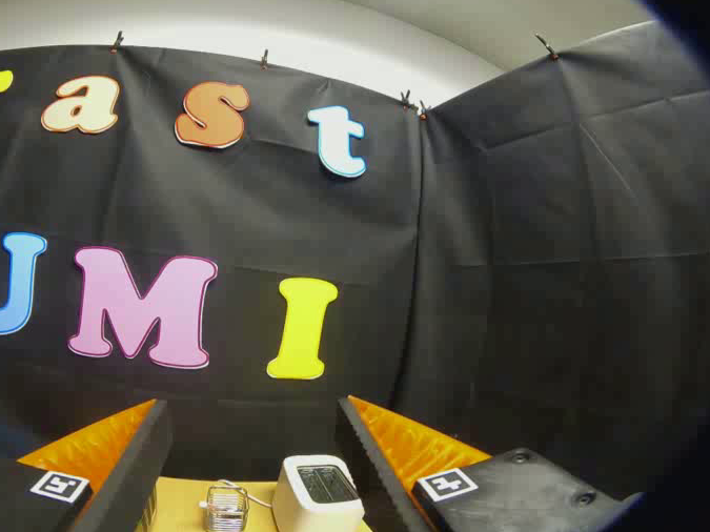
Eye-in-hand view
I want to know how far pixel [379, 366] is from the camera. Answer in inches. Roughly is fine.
37in.

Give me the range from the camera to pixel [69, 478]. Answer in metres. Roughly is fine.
0.05m.

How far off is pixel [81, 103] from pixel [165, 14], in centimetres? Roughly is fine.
57cm.

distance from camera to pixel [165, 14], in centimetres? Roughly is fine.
77cm.

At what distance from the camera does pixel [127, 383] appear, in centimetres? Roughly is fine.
63cm.

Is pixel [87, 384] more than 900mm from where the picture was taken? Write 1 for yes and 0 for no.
0

